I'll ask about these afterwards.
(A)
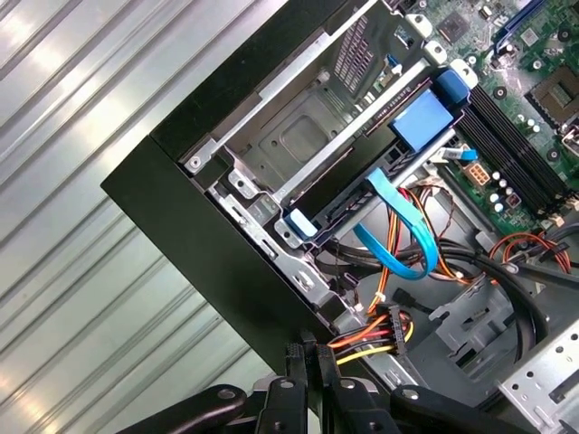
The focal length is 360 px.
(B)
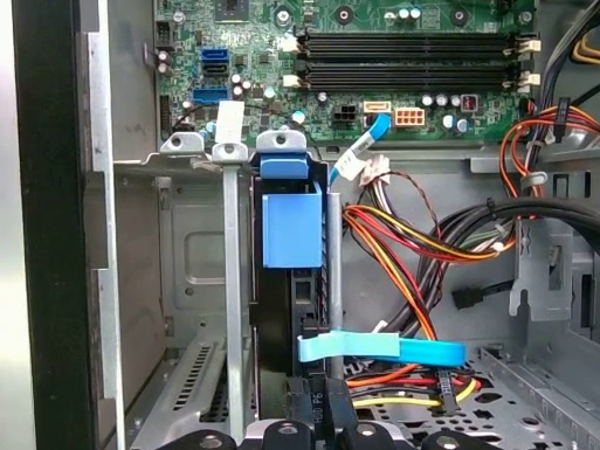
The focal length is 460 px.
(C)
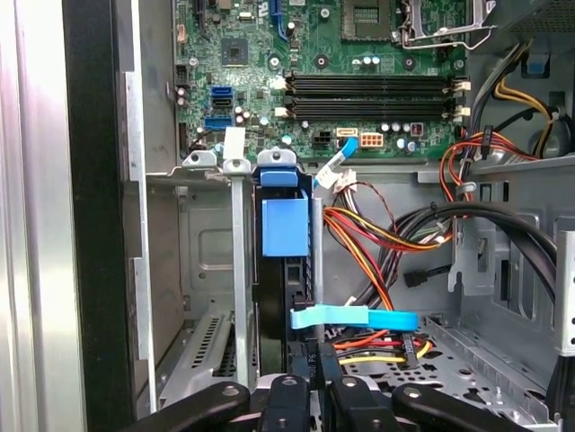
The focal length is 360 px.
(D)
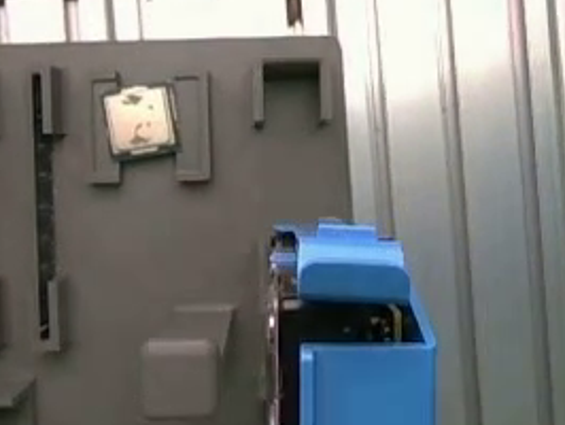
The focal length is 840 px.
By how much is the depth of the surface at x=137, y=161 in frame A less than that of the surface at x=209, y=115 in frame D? 0.266 m
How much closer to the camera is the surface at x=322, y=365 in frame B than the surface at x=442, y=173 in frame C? 0.124 m
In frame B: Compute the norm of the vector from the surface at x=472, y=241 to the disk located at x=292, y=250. 0.178 m
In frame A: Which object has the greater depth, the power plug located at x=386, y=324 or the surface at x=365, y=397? the power plug located at x=386, y=324
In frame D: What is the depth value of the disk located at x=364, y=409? 0.119 m
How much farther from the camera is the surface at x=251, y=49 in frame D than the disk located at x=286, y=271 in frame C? 0.275 m
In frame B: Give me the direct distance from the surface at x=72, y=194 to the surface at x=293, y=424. 0.096 m
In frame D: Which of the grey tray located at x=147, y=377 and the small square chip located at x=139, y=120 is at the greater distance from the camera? the small square chip
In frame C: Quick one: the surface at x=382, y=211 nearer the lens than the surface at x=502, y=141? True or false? false
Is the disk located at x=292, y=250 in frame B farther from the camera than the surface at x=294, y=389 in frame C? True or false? true
